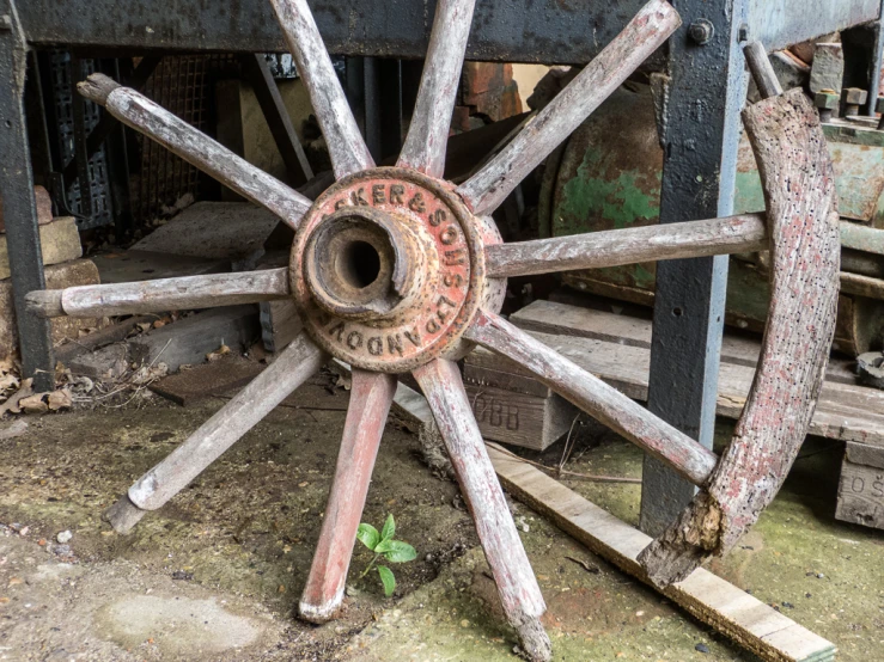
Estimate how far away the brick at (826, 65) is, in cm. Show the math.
Edge pixels: (826, 42), (826, 90)
Actual size: about 18.3 cm
Apparent size = 90 - 42 = 48 px
Focal length: about 950 px
Distance = focal length * actual size / apparent size = 950 * 18.3 / 48 = 362.2 cm
